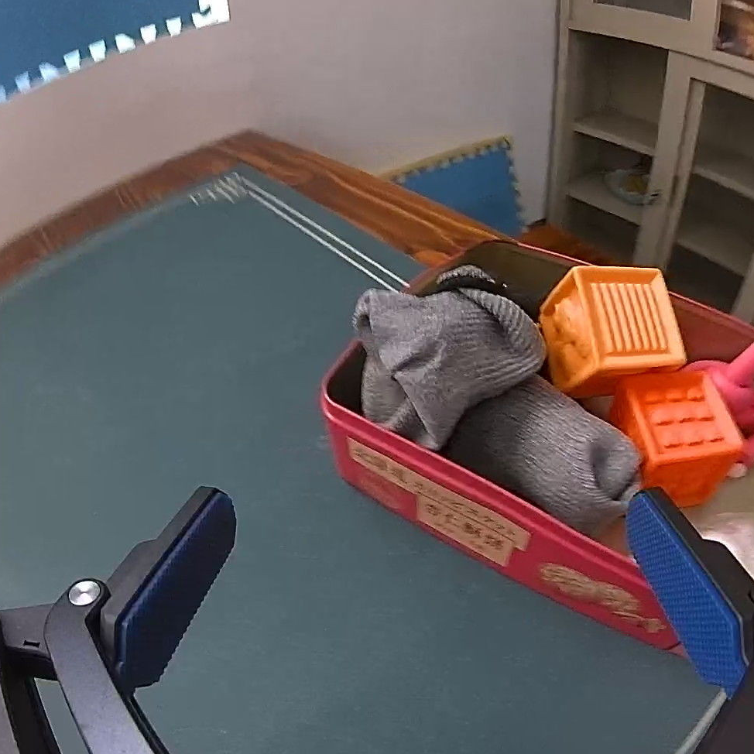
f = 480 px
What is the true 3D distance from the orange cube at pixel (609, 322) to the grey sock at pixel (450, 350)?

8.2 cm

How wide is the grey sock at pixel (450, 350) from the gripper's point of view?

7.6 cm

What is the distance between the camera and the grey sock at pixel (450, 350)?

18.7 cm

